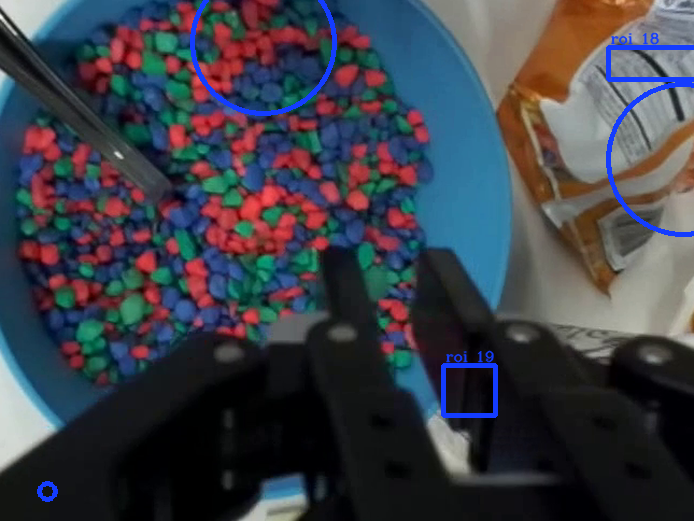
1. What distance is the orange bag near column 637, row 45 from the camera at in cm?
31.3 cm
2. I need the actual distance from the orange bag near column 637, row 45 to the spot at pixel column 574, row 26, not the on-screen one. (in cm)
2.5 cm
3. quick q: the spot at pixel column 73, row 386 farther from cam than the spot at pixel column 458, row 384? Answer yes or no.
Yes
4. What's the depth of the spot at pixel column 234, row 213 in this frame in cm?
27.0 cm
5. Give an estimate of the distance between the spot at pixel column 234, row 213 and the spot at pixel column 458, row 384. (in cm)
13.9 cm
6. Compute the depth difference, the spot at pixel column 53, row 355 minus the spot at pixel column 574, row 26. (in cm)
-8.3 cm
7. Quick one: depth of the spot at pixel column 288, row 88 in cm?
27.2 cm
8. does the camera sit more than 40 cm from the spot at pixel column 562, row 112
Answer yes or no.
No
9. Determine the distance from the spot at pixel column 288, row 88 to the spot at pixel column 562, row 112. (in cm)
10.5 cm
